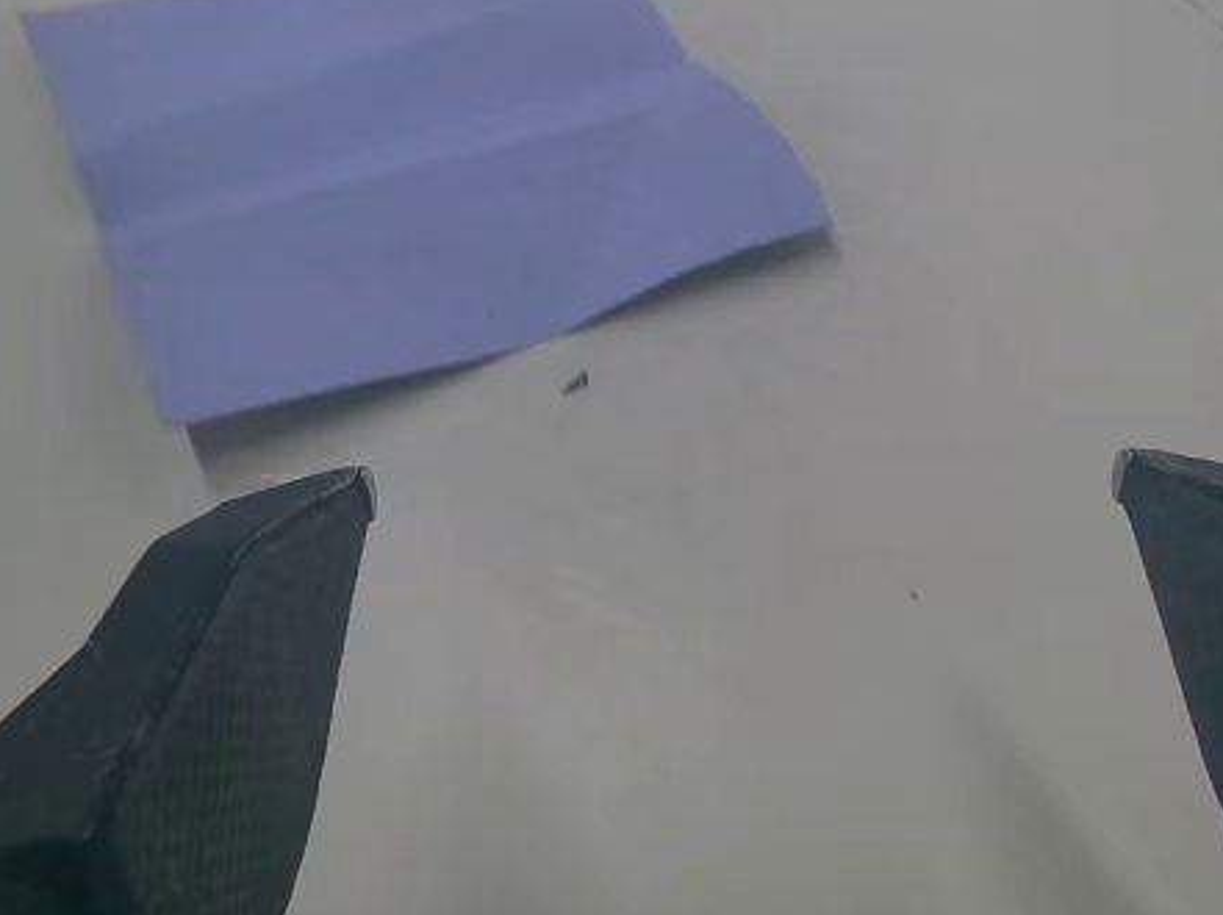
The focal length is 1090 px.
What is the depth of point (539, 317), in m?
0.220
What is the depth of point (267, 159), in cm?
23.6
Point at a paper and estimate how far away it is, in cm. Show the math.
Pixel: (403, 162)
Edge pixels: (101, 222), (723, 84)
Apparent size = sqrt((723 - 101)^2 + (222 - 84)^2) = 637 px
Physical size ≈ 14.2 cm
Depth = focal length * physical size / apparent size = 1090 * 14.2 / 637 = 24.3 cm
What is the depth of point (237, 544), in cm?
7.5
